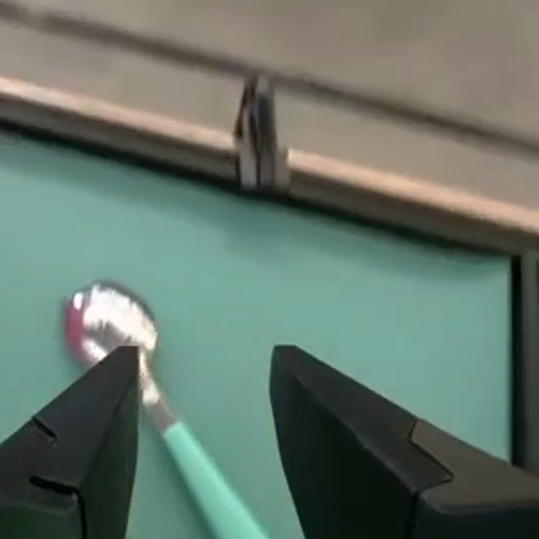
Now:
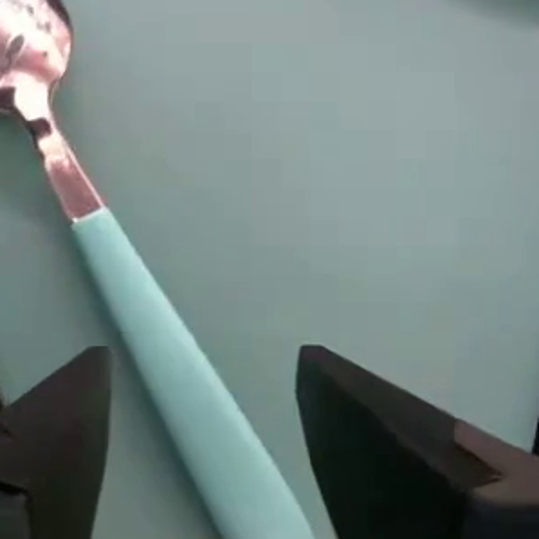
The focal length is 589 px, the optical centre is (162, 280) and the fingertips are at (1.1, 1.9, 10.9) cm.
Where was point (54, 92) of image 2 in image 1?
[150, 358]
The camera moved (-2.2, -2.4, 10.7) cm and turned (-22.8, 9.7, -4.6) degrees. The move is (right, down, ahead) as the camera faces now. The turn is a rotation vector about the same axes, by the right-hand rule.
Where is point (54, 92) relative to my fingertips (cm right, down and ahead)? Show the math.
Match in image 1: (150, 358)
Lens distortion: small, but the point shifts too little to triangulate reliably
Estimated depth ≈ 15.1 cm
Right of the camera = (x − centre x) × depth / focal length = (54 − 162) × 15.1 / 589 = -2.8 cm
Down from the camera = (y − centre y) × depth / focal length = (92 − 280) × 15.1 / 589 = -4.8 cm
From the fingertips = (right, down, depth) − fingertips = (-2.8, -4.8, 15.1) − (1.1, 1.9, 10.9) = (-3.9, -6.7, 4.2) cm
Would closing now pinch that exact spot? no
